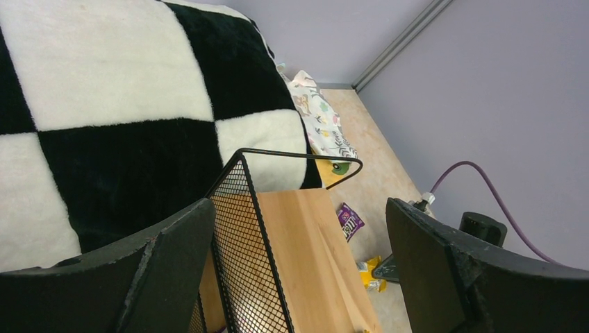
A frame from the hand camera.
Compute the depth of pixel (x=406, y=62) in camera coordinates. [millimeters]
858 millimeters
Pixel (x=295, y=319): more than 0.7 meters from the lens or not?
No
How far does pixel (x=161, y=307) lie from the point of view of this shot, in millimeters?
91 millimeters
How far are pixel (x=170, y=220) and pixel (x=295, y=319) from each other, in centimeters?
19.9 centimeters
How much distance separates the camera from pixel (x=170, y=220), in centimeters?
10.9 centimeters
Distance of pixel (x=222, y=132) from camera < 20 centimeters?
No
